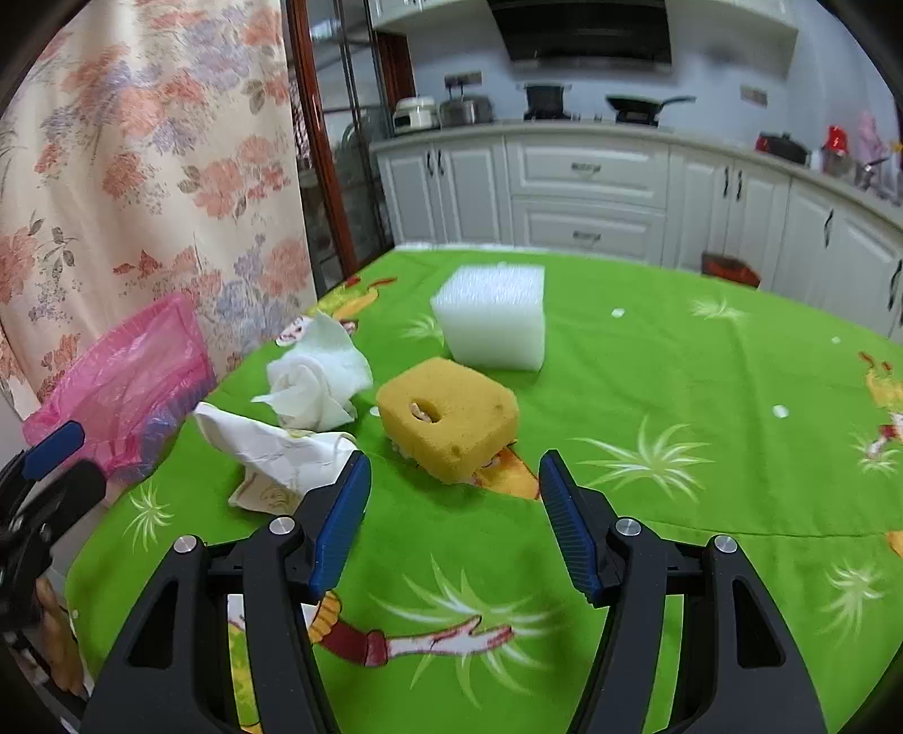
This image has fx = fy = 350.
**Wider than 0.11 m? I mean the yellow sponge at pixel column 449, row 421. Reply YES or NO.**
NO

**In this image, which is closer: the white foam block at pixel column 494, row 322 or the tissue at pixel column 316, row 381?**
It looks like the tissue is nearer.

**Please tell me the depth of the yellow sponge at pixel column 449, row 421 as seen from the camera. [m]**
Close to 0.161 m.

